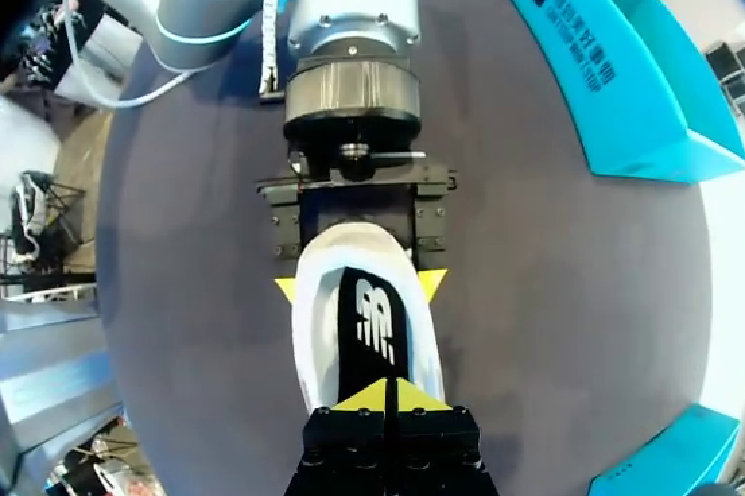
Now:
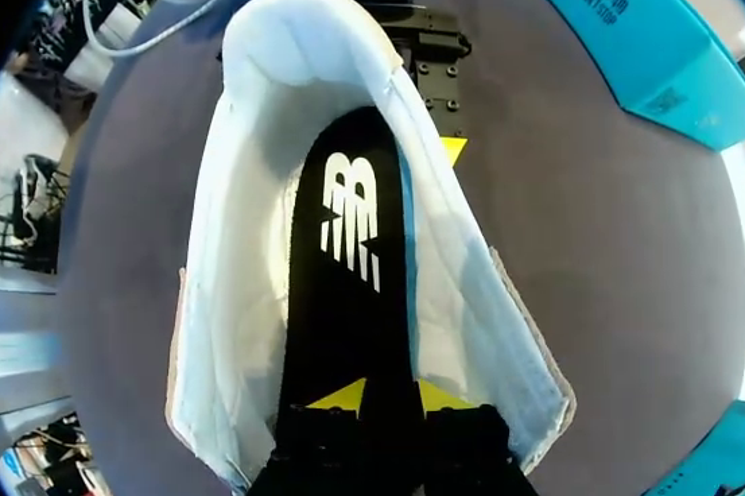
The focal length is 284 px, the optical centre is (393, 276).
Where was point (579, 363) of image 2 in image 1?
[527, 385]
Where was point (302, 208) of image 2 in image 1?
[342, 311]
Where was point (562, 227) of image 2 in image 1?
[519, 295]
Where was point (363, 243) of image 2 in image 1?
[383, 338]
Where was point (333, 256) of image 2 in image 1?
[365, 343]
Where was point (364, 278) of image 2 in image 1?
[384, 357]
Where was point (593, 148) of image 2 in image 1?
[557, 222]
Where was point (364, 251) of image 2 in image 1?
[384, 342]
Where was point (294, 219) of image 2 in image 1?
[338, 319]
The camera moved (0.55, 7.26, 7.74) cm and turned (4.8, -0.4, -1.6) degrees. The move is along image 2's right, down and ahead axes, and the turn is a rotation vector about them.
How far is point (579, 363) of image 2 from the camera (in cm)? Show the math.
Match in image 1: (527, 385)
Lens distortion: too large to triangulate
Estimated depth ≈ 15.4 cm
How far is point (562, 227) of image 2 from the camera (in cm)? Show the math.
Match in image 1: (519, 295)
Lens distortion: too large to triangulate
Estimated depth ≈ 16.0 cm
